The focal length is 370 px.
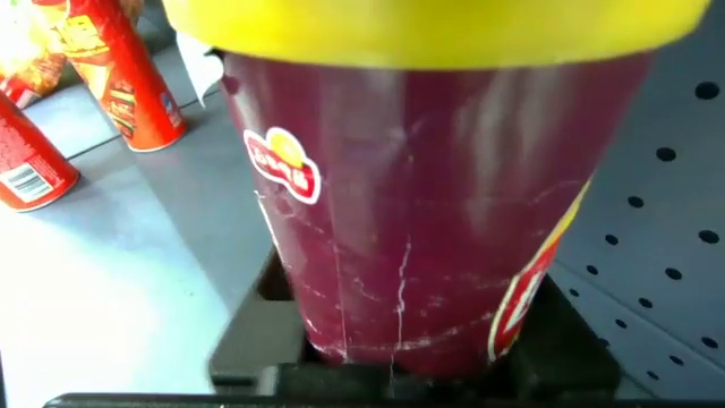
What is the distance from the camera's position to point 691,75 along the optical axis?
0.118 m

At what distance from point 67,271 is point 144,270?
64mm

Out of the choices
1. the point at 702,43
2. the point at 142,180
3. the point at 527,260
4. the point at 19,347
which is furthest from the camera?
the point at 142,180

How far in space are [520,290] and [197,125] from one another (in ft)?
1.417

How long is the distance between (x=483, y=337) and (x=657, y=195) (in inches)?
4.84

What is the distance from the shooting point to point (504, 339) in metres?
0.075

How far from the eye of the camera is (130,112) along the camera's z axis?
35.9 centimetres

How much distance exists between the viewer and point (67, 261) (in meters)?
0.302

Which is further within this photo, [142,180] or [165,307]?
[142,180]

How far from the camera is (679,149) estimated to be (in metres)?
0.131

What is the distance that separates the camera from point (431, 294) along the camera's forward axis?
0.198 feet

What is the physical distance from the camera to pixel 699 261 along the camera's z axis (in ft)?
0.477

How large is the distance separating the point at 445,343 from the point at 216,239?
27.0cm

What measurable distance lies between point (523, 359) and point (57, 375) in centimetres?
28.6

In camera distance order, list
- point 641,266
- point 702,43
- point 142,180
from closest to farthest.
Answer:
point 702,43, point 641,266, point 142,180

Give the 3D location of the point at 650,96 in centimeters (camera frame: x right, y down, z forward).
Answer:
(10.2, -3.8, 12.9)

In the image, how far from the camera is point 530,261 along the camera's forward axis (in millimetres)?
61

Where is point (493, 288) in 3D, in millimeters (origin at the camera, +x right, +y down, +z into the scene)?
(22, 14, 62)

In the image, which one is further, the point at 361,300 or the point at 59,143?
the point at 59,143

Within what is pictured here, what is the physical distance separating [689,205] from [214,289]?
271 mm

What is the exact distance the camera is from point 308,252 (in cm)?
6.2

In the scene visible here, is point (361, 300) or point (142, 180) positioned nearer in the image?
point (361, 300)

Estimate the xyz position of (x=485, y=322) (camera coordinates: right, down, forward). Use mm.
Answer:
(23, 21, 67)
